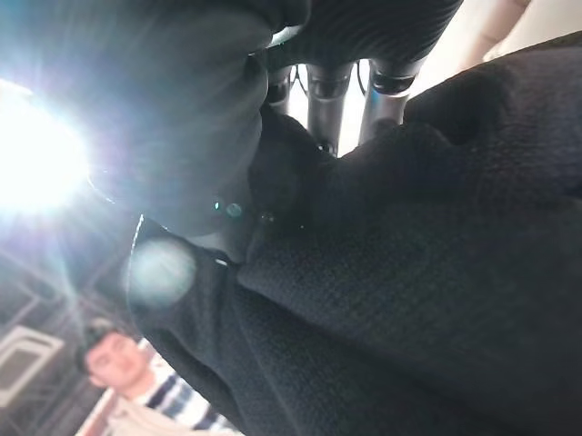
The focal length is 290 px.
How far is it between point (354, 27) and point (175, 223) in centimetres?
6.9

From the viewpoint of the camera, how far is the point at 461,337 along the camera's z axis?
64 mm

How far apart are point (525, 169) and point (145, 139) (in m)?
0.082

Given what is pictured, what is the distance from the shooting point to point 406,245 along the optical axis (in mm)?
73

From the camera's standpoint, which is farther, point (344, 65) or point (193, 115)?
point (344, 65)

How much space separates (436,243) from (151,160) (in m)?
0.071

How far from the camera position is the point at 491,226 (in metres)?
0.065

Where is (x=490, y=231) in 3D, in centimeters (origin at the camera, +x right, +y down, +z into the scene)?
(4.8, 0.1, 6.5)

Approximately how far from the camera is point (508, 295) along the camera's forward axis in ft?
0.205

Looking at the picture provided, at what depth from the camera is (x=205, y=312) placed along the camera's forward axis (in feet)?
0.283

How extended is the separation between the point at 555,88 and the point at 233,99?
0.069 metres

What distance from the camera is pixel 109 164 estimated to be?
0.069 meters

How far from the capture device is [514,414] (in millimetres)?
63

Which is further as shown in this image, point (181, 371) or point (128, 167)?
point (181, 371)

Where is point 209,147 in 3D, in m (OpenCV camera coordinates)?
(-0.016, -0.018, 0.065)

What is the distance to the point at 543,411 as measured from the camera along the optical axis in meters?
0.062

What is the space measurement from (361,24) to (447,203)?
0.163 ft

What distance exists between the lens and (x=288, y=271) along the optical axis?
0.067m

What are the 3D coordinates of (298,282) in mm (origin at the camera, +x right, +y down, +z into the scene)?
(4, 12, 64)

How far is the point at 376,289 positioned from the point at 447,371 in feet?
0.089

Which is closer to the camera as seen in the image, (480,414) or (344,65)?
(480,414)
